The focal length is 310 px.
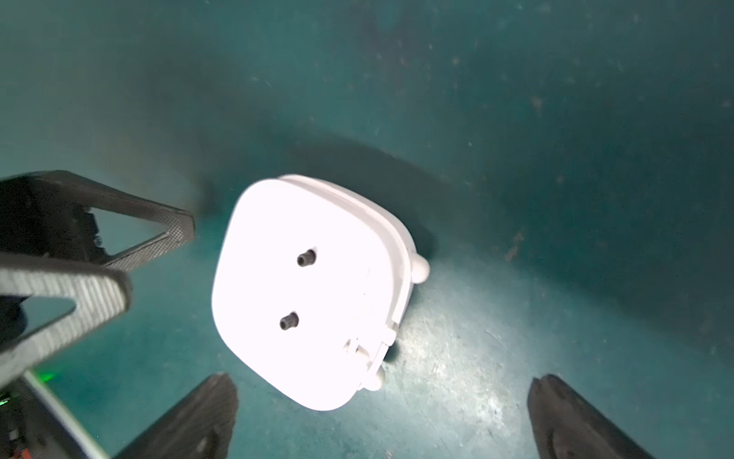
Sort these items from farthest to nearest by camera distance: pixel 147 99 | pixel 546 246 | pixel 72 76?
pixel 72 76
pixel 147 99
pixel 546 246

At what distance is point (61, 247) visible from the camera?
0.542 ft

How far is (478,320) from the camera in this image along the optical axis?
0.15m

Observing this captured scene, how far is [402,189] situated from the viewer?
0.16m

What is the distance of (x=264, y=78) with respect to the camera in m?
0.19

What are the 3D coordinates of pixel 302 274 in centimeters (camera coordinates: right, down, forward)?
(-3.1, 2.0, 15.1)

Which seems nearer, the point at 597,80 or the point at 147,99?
the point at 597,80

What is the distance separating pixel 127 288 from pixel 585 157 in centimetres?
19.2

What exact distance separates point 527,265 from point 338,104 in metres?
0.13

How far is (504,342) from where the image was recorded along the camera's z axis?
15.1 cm

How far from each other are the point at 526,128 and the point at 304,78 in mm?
124

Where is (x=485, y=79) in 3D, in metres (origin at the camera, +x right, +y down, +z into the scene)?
(0.056, -0.067, 0.144)

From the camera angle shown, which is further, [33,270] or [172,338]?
[172,338]

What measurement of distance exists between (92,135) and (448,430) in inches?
13.18

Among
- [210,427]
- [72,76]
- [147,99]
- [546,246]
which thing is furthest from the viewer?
[72,76]

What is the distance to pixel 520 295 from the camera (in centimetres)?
14.7

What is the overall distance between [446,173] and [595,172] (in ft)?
0.21

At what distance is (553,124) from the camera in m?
0.14

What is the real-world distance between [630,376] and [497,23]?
158mm

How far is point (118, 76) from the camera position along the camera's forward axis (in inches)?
9.47

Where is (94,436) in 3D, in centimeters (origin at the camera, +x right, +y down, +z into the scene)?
(-24.5, 17.3, 28.8)

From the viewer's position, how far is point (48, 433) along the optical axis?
286mm

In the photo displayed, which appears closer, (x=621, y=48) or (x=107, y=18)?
(x=621, y=48)
